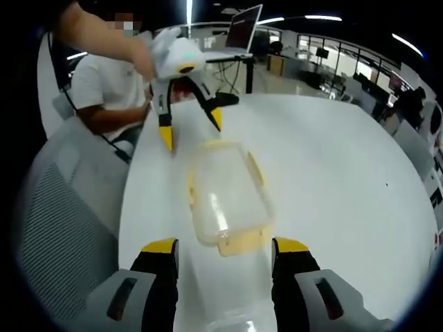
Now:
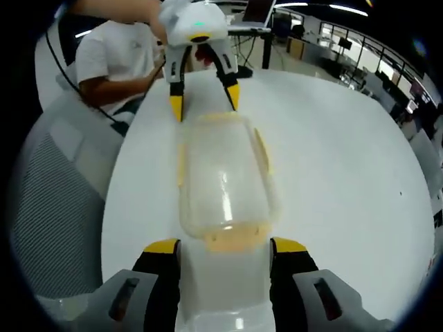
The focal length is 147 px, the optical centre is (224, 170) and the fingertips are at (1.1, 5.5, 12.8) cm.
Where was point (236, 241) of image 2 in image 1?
[244, 244]
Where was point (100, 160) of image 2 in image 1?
[106, 186]
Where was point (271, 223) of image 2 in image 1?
[270, 226]
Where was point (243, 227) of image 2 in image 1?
[248, 232]
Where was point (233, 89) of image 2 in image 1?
[216, 113]
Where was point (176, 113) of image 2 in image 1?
[166, 142]
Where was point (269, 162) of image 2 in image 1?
[263, 178]
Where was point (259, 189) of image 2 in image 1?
[256, 201]
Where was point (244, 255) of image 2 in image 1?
[253, 255]
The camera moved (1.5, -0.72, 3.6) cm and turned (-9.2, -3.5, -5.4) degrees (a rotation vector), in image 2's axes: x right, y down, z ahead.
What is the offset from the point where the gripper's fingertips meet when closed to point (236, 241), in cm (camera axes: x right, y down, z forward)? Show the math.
In image 1: (244, 244)
Lens distortion: too large to triangulate
Estimated depth: about 14.0 cm
Right of the camera: about 1.3 cm
Down from the camera: about 7.3 cm
Offset = (right, down, depth) - fingertips = (1.3, 7.3, 14.0) - (1.1, 5.5, 12.8) = (0.2, 1.8, 1.2) cm
Is that point where the fingertips would close? maybe
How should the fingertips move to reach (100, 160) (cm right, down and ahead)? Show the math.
In image 1: (106, 186)
Lens distortion: too large to triangulate
Estimated depth: about 18.4 cm
Right of the camera: about -21.1 cm
Down from the camera: about -1.8 cm
Offset = (right, down, depth) - fingertips = (-21.1, -1.8, 18.4) - (1.1, 5.5, 12.8) = (-22.2, -7.3, 5.6) cm
Is that point where the fingertips would close? no
